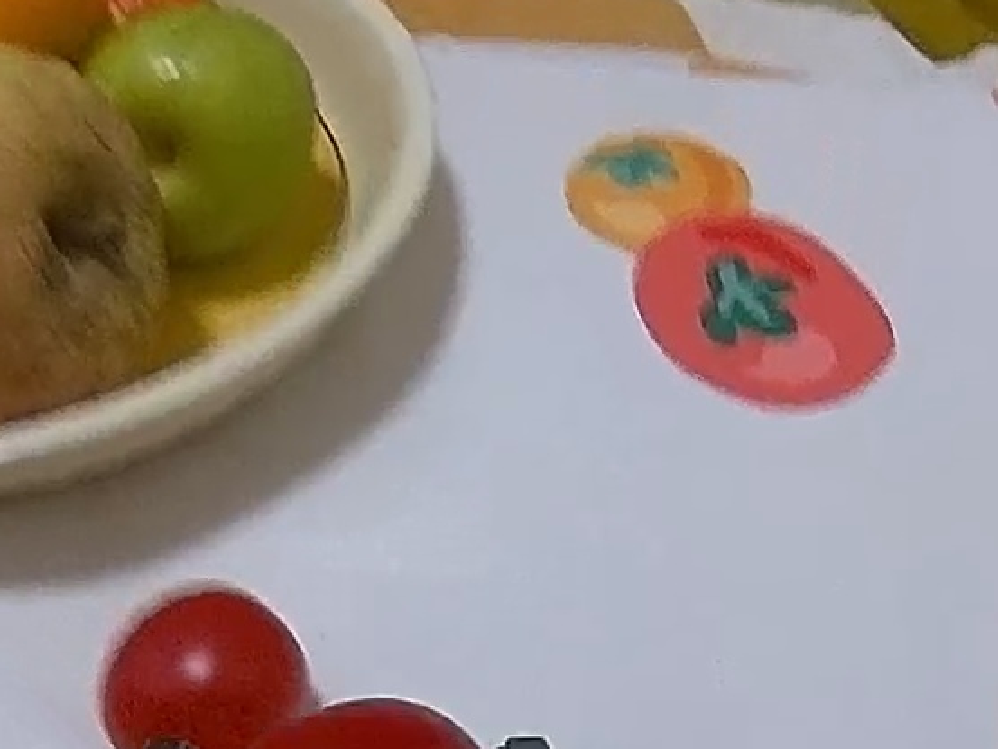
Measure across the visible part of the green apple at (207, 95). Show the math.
Real size ≈ 5.1 cm
Edge pixels: (164, 9), (275, 230)
Apparent size = sqrt((275 - 164)^2 + (230 - 9)^2) = 247 px
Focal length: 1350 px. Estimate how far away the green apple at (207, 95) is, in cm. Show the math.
Depth = focal length * real size / apparent size = 1350 * 5.1 / 247 = 27.9 cm
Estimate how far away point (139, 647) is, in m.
0.205
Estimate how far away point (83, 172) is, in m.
0.221
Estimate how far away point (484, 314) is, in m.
0.283
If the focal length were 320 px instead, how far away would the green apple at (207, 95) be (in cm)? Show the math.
Depth = focal length * real size / apparent size = 320 * 5.1 / 247 = 6.6 cm
